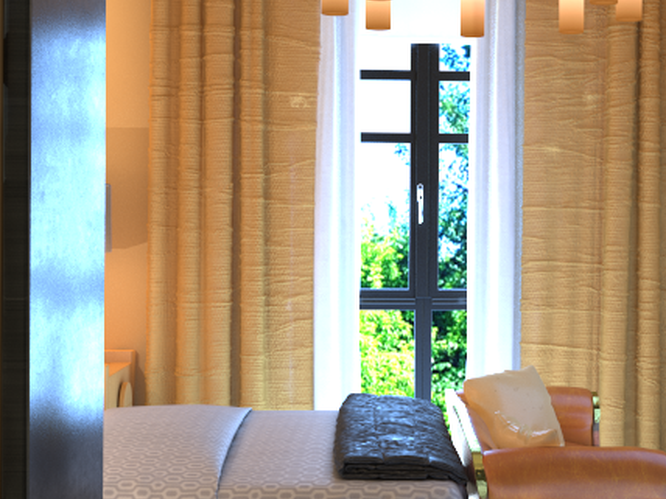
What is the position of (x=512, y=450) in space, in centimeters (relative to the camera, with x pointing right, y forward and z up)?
(53, 406, -59)

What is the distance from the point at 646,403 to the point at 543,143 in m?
1.26

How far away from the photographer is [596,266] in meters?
6.20

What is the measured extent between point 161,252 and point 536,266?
5.47 ft

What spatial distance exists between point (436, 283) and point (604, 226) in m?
0.89

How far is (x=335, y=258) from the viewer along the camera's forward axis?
623 centimetres

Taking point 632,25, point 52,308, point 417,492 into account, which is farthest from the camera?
point 632,25

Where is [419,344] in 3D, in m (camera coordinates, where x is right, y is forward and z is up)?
(0.42, 6.62, -0.45)

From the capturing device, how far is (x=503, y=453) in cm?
405

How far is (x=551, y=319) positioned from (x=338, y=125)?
1.31 metres

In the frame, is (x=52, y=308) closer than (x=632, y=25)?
Yes

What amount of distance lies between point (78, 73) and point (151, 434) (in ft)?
7.17

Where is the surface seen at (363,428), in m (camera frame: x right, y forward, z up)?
(0.10, 4.51, -0.58)

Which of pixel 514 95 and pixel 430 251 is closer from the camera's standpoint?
pixel 514 95

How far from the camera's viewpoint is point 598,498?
403cm

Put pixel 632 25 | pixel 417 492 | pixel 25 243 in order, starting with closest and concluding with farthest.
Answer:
pixel 25 243
pixel 417 492
pixel 632 25

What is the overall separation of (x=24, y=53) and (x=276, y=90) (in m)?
4.10

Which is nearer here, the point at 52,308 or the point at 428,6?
the point at 52,308

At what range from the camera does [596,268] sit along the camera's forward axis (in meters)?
6.20

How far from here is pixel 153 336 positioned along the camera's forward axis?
619 centimetres

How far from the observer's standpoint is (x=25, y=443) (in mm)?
2128

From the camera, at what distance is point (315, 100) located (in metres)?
6.20

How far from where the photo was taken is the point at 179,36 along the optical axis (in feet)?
20.4
